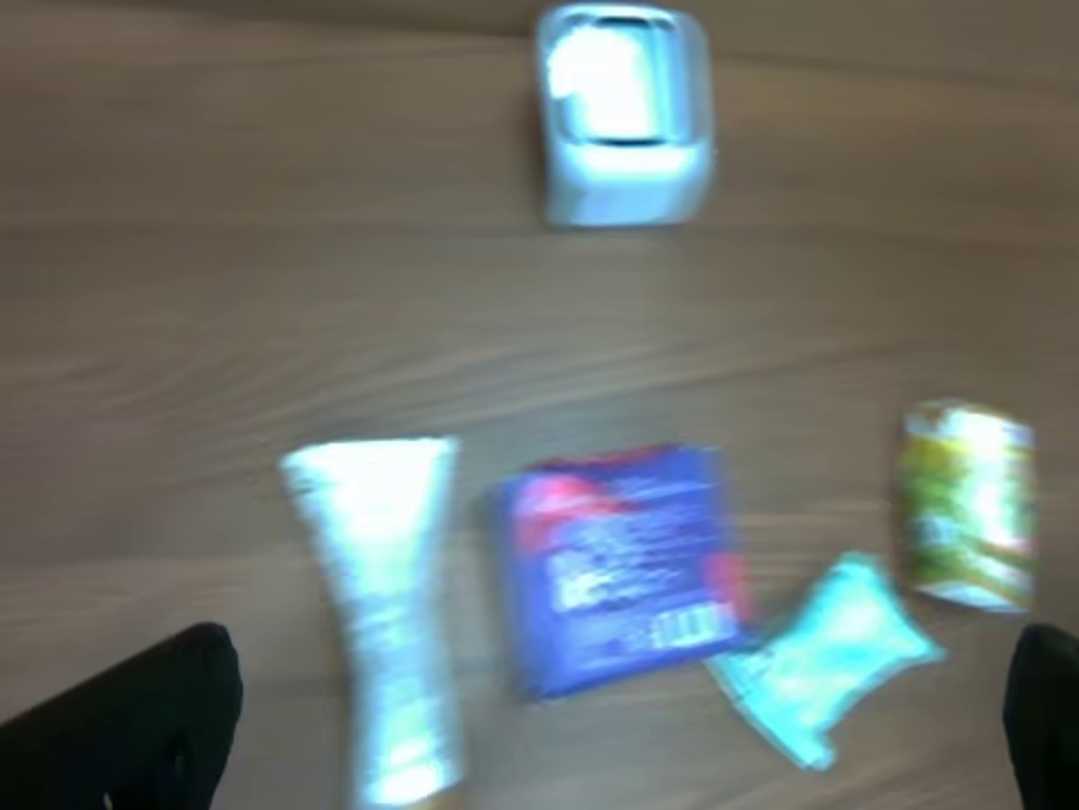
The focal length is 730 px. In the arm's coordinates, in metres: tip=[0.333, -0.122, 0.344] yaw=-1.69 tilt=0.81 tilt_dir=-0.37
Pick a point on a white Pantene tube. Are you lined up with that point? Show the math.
White Pantene tube: pixel (369, 484)
Where the gripper would land, going straight down: (452, 649)
Gap right in the image: about -0.053 m
Gap up in the image: about 0.086 m
Image right, in the arm's axes = (cos(yaw), sin(yaw)) = (cos(-1.69), sin(-1.69)) = (-0.119, -0.993)
Image up, in the arm's axes = (-sin(yaw), cos(yaw)) = (0.993, -0.119)
Move = gap right * image right + gap up * image up = -0.053 * (-0.119, -0.993) + 0.086 * (0.993, -0.119) = (0.092, 0.042) m
New position = tip + move = (0.333, -0.122) + (0.092, 0.042) = (0.425, -0.080) m
Length of the move = sqrt(0.092^2 + 0.042^2) = 0.101 m
Lined up (within 0.02 m)? 0.101 >= 0.02, so no
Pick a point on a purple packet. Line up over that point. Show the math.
Purple packet: pixel (619, 552)
Where the gripper would land, going straight down: (452, 649)
Gap right in the image: about 0.082 m
Gap up in the image: about 0.052 m
Image right, in the arm's axes = (cos(yaw), sin(yaw)) = (cos(-1.69), sin(-1.69)) = (-0.119, -0.993)
Image up, in the arm's axes = (-sin(yaw), cos(yaw)) = (0.993, -0.119)
Move = gap right * image right + gap up * image up = 0.082 * (-0.119, -0.993) + 0.052 * (0.993, -0.119) = (0.042, -0.088) m
New position = tip + move = (0.333, -0.122) + (0.042, -0.088) = (0.375, -0.210) m
Length of the move = sqrt(0.042^2 + (-0.088)^2) = 0.098 m
Lined up before the move (within 0.02 m)? 0.098 >= 0.02, so no
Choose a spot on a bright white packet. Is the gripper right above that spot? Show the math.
Bright white packet: pixel (794, 682)
Where the gripper would land, going straight down: (452, 649)
Gap right in the image: about 0.200 m
Gap up in the image: about -0.016 m
Image right, in the arm's axes = (cos(yaw), sin(yaw)) = (cos(-1.69), sin(-1.69)) = (-0.119, -0.993)
Image up, in the arm's axes = (-sin(yaw), cos(yaw)) = (0.993, -0.119)
Move = gap right * image right + gap up * image up = 0.200 * (-0.119, -0.993) + (-0.016) * (0.993, -0.119) = (-0.040, -0.197) m
New position = tip + move = (0.333, -0.122) + (-0.040, -0.197) = (0.293, -0.319) m
Length of the move = sqrt((-0.040)^2 + (-0.197)^2) = 0.201 m
Lined up (within 0.02 m)? 0.201 >= 0.02, so no
